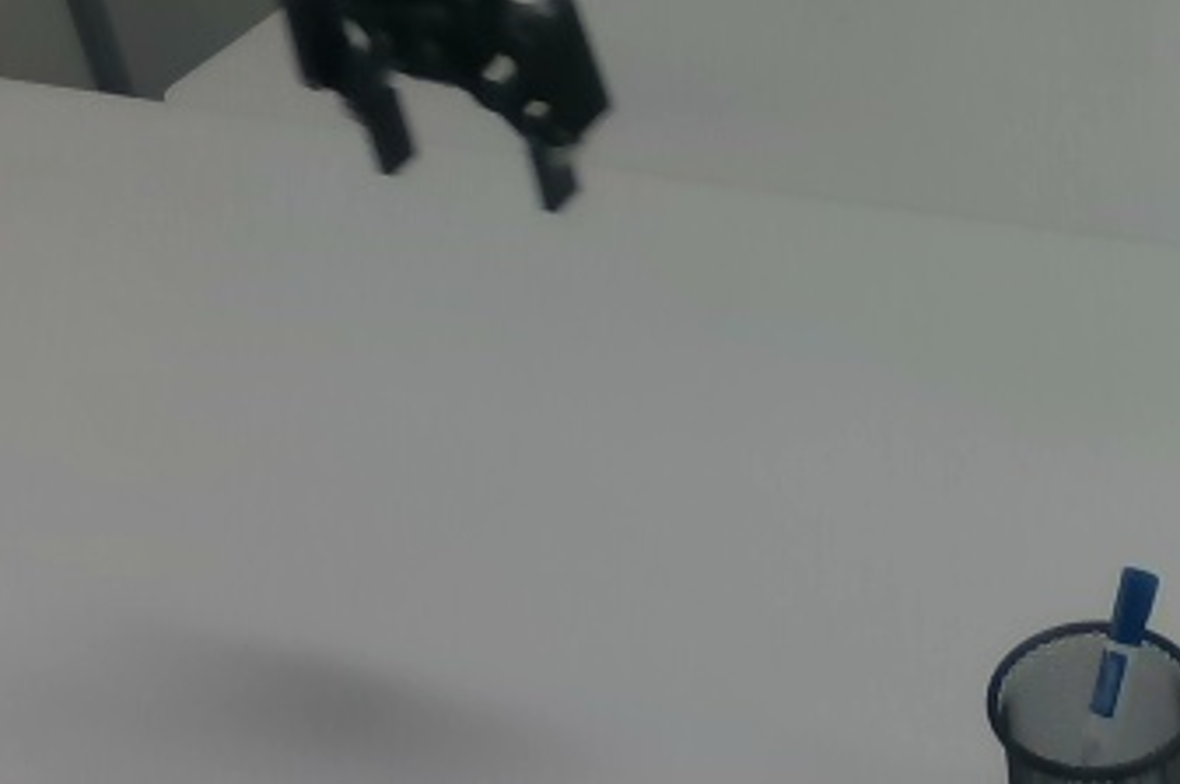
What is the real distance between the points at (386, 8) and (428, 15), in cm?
3.0
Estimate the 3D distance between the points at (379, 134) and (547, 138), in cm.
10.2
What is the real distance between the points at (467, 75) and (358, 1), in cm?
5.6
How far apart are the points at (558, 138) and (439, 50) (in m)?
0.06
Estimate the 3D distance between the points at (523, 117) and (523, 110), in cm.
0.3
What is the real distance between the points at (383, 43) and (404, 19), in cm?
1.4
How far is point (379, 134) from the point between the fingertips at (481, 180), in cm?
5.0
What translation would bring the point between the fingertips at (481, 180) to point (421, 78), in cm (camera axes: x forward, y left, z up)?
-4.4, 1.9, 4.1
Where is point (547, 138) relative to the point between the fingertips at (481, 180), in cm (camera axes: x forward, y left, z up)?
-5.8, -3.7, 1.4
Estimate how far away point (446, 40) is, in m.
0.89
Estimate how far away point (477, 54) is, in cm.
89.0
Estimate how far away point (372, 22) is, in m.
0.91
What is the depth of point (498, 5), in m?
0.88
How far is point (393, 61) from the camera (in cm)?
91.9
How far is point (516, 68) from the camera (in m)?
0.91
